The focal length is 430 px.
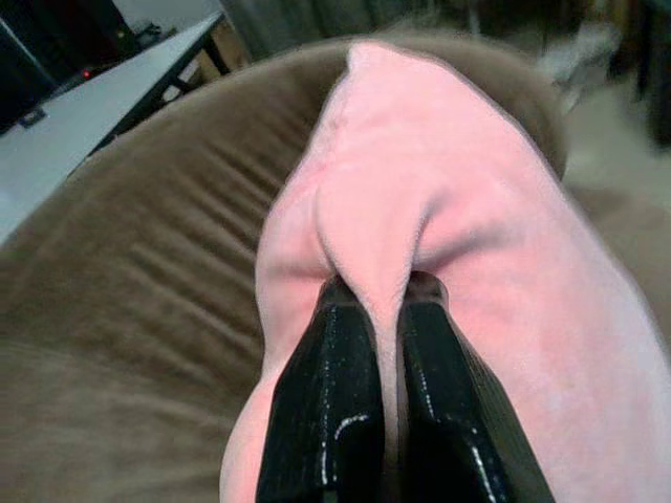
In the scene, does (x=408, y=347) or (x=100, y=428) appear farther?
(x=100, y=428)

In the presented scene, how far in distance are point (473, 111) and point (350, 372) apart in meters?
0.173

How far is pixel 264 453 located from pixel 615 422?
0.084 m

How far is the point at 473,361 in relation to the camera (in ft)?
0.219

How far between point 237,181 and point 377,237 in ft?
1.610

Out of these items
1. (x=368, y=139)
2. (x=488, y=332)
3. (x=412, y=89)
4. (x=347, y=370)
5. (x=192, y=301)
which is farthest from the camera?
(x=192, y=301)

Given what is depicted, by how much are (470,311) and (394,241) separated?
0.027 meters

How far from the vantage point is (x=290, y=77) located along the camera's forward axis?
0.595 m

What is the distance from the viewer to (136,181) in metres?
0.515

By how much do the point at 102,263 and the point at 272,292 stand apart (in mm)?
399

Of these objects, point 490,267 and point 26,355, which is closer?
point 490,267

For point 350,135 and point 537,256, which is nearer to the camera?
point 537,256

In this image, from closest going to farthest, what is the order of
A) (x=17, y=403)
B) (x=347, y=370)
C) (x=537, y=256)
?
(x=347, y=370), (x=537, y=256), (x=17, y=403)

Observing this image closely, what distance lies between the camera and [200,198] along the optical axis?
0.531m

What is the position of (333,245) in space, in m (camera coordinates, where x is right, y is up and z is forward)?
(-0.001, 0.002, 0.091)

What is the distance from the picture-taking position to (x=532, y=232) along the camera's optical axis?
124mm

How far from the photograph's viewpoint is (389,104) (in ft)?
0.645

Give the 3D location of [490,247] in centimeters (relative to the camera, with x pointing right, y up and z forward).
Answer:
(4.0, 0.1, 11.1)

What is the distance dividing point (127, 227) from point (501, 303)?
1.563 ft

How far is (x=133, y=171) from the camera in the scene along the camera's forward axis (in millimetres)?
520

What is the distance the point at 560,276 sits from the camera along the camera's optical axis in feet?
0.398

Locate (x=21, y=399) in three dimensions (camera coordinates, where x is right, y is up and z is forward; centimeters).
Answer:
(-26.7, -12.4, 36.6)

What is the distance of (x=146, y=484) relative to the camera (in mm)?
359
